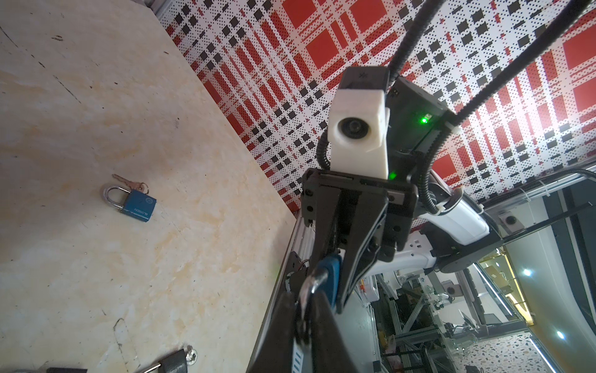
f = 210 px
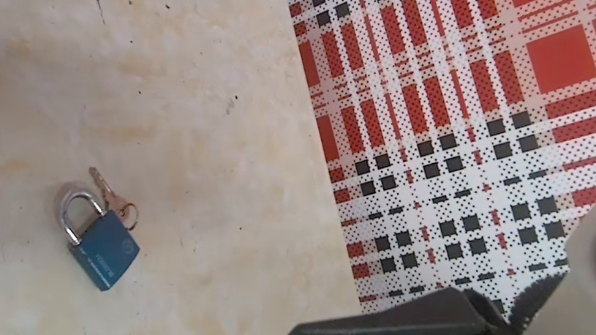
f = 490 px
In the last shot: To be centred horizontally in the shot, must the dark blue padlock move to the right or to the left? right
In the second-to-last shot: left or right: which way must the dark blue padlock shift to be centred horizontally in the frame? right
